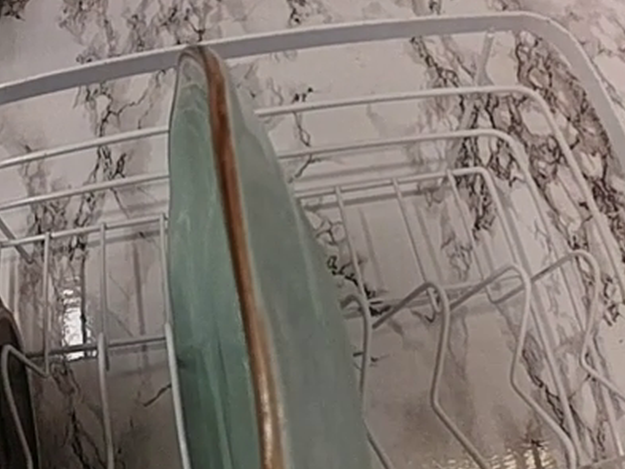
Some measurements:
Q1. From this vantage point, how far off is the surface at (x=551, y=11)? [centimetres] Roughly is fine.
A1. From where the picture was taken, the surface at (x=551, y=11) is about 38cm away.

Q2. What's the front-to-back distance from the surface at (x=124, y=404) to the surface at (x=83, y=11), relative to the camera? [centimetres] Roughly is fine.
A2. The extra depth of the surface at (x=83, y=11) over the surface at (x=124, y=404) is 12cm.

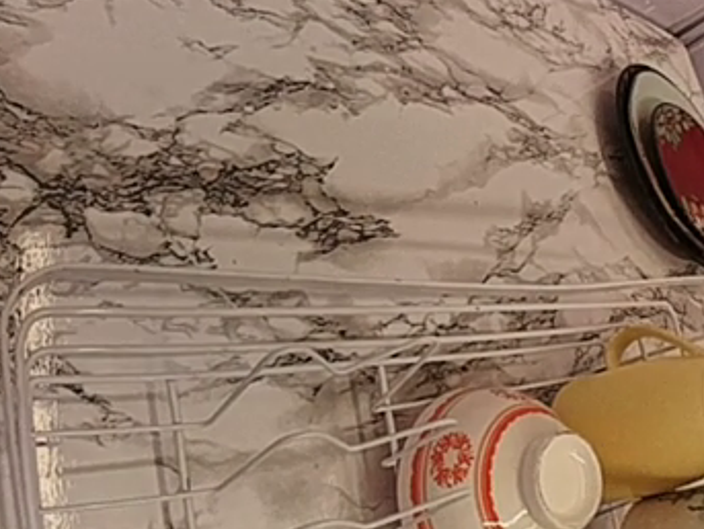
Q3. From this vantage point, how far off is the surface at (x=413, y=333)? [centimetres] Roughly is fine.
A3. From where the picture was taken, the surface at (x=413, y=333) is about 39cm away.

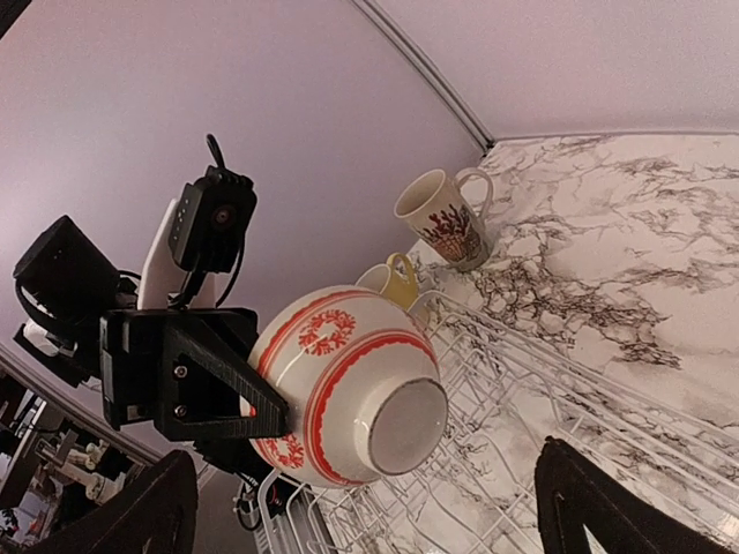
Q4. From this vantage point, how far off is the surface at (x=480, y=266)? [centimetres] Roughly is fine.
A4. From where the picture was taken, the surface at (x=480, y=266) is about 57cm away.

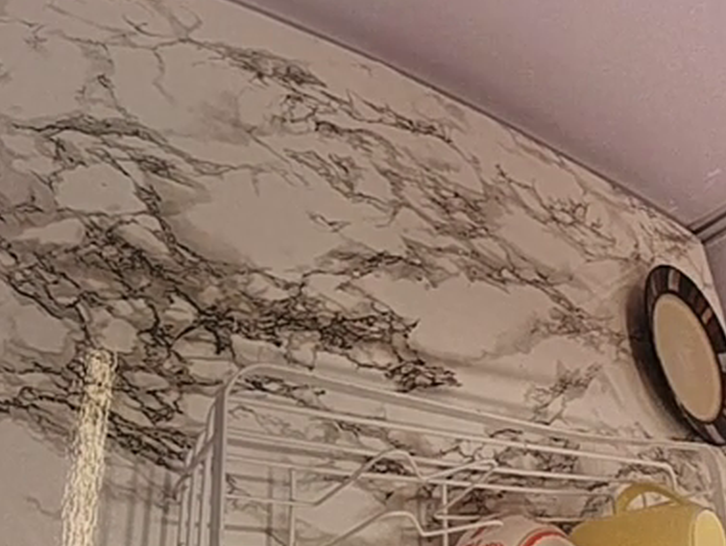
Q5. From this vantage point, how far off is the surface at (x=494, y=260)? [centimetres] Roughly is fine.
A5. From where the picture was taken, the surface at (x=494, y=260) is about 58cm away.

